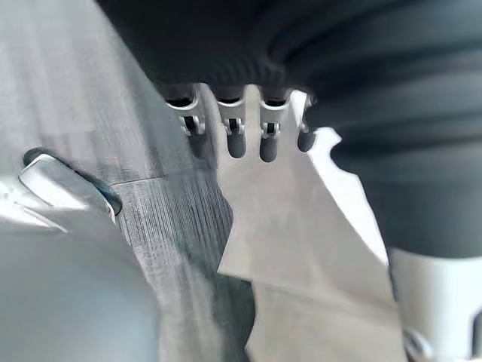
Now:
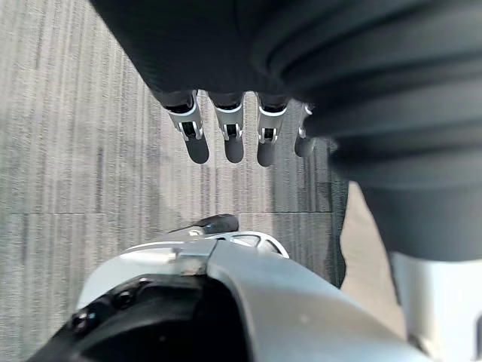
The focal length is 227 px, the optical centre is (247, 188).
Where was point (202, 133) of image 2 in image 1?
moved
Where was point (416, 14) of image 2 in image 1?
on the gripper
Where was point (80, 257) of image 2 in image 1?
out of view
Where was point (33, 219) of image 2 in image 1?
out of view
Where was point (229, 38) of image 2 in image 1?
on the gripper
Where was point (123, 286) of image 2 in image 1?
out of view
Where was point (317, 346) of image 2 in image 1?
out of view
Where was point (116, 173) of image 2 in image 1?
out of view
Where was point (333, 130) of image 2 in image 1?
on the gripper
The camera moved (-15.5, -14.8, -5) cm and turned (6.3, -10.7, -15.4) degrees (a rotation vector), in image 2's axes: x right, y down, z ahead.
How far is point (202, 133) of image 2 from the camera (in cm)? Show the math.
In image 1: it moved, so can't triangulate
Estimated depth ~ 15.4 cm
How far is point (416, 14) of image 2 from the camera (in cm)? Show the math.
In image 1: it moves with the camera, so can't triangulate
Estimated depth ~ 4.0 cm
